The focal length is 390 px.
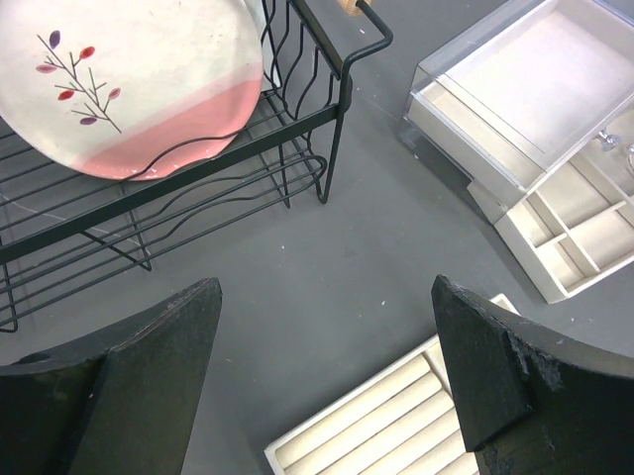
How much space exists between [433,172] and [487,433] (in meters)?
0.329

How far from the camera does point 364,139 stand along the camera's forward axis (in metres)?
0.413

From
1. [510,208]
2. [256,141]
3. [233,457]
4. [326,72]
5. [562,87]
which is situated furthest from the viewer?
[326,72]

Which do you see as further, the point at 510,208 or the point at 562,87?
the point at 562,87

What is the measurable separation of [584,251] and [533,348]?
33.9 cm

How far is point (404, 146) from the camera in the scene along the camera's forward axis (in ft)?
1.340

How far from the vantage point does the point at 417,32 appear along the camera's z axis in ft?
1.538

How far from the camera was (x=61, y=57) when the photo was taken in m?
0.283

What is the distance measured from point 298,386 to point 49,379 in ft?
0.927

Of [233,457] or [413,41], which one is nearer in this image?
[233,457]

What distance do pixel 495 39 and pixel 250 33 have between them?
22.7 cm

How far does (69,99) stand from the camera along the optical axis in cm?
30.5

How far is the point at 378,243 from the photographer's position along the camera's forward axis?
0.369 m

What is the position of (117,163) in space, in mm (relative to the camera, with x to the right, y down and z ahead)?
(-193, -70, 362)

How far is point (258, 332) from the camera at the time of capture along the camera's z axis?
339 mm

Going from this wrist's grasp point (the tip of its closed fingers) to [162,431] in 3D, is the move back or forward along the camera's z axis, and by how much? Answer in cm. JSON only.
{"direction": "back", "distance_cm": 5.0}

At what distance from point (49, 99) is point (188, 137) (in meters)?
0.114

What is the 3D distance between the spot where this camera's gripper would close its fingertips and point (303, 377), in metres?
0.202

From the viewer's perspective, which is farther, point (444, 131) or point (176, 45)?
point (444, 131)

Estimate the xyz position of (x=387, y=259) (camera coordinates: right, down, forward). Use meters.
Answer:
(0.062, 0.020, 0.363)

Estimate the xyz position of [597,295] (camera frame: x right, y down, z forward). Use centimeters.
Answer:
(25.2, 5.2, 34.9)

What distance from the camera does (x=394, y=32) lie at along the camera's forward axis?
0.469 m

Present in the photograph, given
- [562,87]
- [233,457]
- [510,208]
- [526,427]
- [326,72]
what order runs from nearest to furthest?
[526,427] → [233,457] → [510,208] → [562,87] → [326,72]

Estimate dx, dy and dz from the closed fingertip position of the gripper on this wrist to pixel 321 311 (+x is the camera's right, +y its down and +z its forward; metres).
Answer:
(-0.001, 0.046, 0.197)

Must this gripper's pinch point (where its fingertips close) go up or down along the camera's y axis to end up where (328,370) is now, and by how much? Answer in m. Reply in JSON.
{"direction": "down", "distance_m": 0.093}

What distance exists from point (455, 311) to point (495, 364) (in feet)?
0.102

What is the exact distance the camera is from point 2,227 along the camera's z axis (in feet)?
1.208
